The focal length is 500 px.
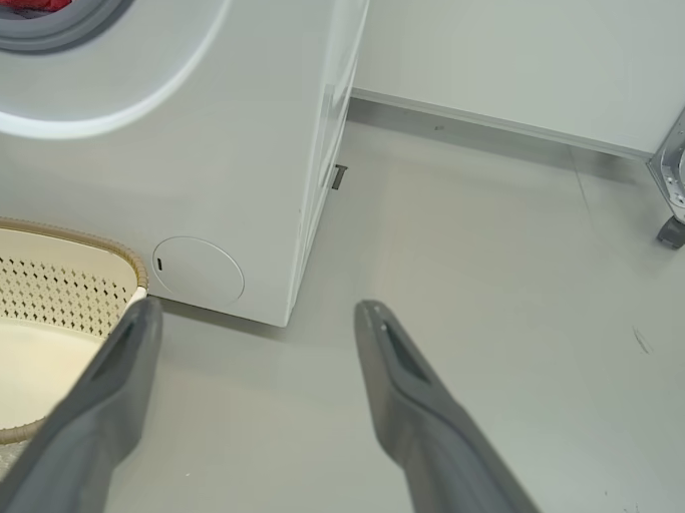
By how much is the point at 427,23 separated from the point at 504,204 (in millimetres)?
330

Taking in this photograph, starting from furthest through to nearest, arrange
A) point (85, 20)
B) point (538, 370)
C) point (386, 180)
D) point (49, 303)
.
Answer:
point (386, 180) → point (538, 370) → point (49, 303) → point (85, 20)

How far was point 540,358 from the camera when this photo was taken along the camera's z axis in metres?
0.644

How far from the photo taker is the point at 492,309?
0.693 meters

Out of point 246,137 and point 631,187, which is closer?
point 246,137

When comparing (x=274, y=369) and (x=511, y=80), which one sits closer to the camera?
(x=274, y=369)

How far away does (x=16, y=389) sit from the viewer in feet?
1.463

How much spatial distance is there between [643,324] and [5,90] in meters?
0.811

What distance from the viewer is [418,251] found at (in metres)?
0.750

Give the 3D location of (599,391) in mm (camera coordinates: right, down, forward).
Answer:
(289, 156, 626)

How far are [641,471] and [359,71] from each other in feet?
2.395

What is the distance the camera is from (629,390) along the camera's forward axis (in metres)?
0.636

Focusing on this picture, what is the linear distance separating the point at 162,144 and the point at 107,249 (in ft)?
0.390

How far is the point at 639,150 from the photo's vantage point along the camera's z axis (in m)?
0.971

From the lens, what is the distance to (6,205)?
0.479m

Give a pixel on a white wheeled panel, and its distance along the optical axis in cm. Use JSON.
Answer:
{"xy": [599, 28], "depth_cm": 85.1}

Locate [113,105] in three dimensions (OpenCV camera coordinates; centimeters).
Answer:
(-20.0, -13.5, 40.7)

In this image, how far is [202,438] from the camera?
0.462 m
